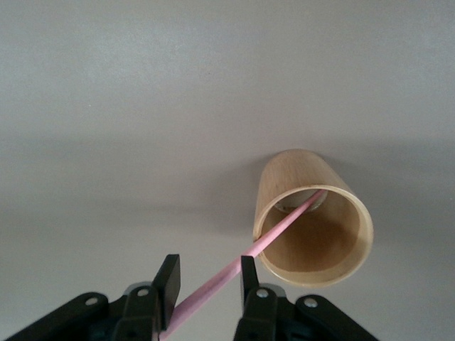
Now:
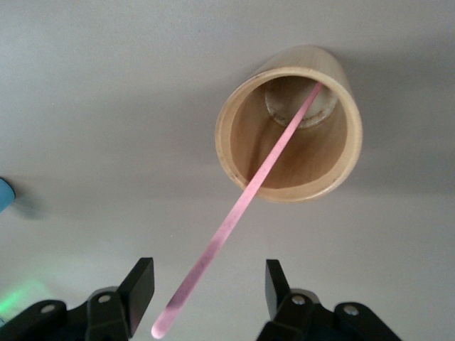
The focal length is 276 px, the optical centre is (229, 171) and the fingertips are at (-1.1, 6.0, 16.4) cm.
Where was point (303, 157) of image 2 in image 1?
[308, 243]
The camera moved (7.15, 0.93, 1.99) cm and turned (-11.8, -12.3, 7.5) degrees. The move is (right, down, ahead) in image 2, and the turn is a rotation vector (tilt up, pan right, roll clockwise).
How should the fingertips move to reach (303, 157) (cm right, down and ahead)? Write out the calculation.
Match in image 1: (308, 243)
Lens distortion: small
With the camera's turn undone = (308, 243) rotated by (11.8, 12.3, -7.5) degrees = (380, 173)
Disparity in x = 380 - 303 = 77 px
Pixels from centre = 380 - 229 = 151 px
Depth = (focal length * move right - pixels from centre * move ahead) / disparity = (276 * 7.15 - 151 * 1.99) / 77 = (1973.4 - 300.49) / 77 = 1672.91 / 77 = 21.7 cm
Right of the camera = (x - centre x) * depth / focal length = (303 - 229) * 21.7 / 276 = 5.8 cm
Down from the camera = (y - centre y) * depth / focal length = (157 - 171) * 21.7 / 276 = -1.1 cm
From the fingertips = (right, down, depth) - fingertips = (5.8, -1.1, 21.7) - (-1.1, 6.0, 16.4) = (6.9, -7.1, 5.3) cm
Would closing now pinch that exact spot? no
